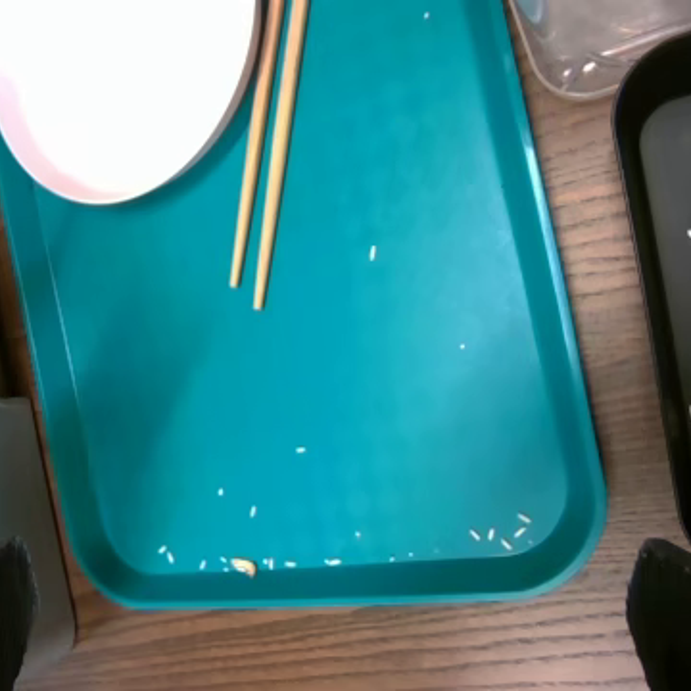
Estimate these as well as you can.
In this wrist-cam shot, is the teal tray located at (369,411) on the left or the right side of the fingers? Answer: right
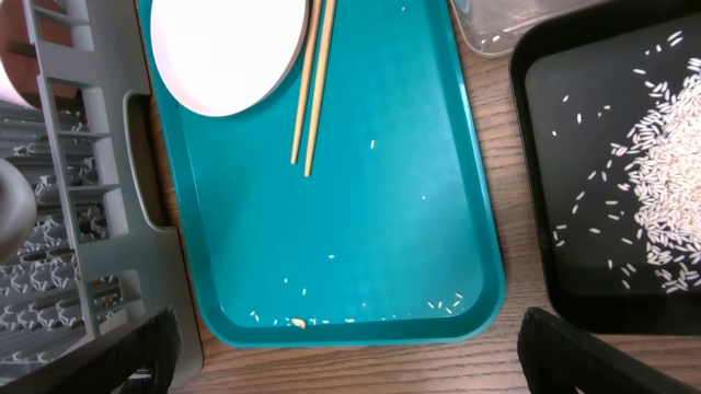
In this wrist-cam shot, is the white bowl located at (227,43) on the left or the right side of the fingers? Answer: left
